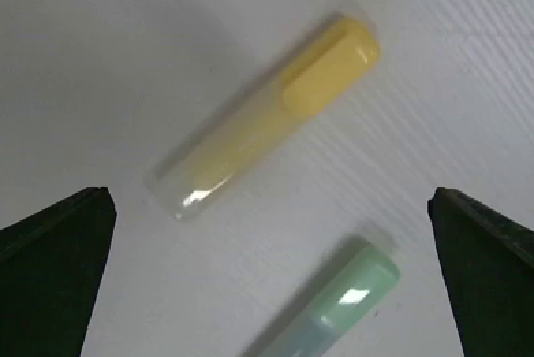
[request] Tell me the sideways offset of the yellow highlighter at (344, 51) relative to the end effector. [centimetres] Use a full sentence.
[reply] I need to move sideways to line up with the yellow highlighter at (344, 51), and the move is 2.7 centimetres to the right.
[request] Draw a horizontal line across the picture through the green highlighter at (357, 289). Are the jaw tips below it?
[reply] No.
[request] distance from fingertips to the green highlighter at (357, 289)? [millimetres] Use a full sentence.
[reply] Measured from the fingertips, the green highlighter at (357, 289) is 119 millimetres away.
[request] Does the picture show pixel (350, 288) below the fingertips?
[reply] Yes.
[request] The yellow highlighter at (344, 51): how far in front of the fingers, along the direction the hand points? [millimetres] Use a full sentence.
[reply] The fingertips would draw even with the yellow highlighter at (344, 51) after a forward move of 82 millimetres.
